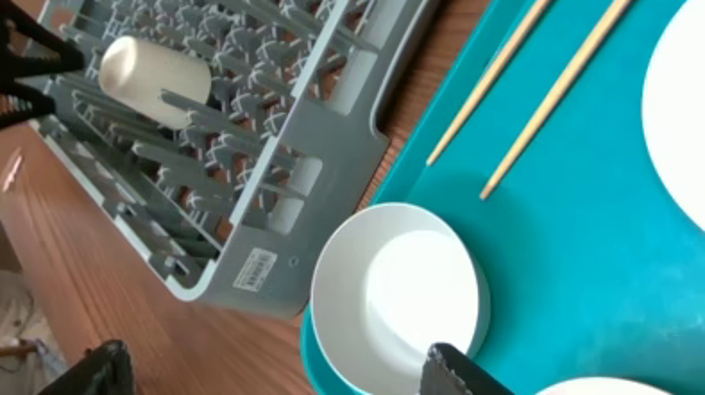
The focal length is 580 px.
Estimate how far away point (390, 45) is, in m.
0.408
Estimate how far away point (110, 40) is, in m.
0.731
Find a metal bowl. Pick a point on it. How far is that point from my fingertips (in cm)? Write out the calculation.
Where the fingertips would meet: at (272, 373), depth: about 9.5 cm
Metal bowl: at (398, 295), depth: about 40.4 cm
Ahead = object depth - fingertip depth = 40.4 - 9.5 = 30.9 cm
Right of the fingertips: about 8.7 cm
Down from the fingertips: about 6.0 cm
Distance = sqrt(ahead^2 + right^2 + down^2) = sqrt(30.9^2 + 8.7^2 + 6.0^2) = 32.7 cm
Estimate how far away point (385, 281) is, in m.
0.412
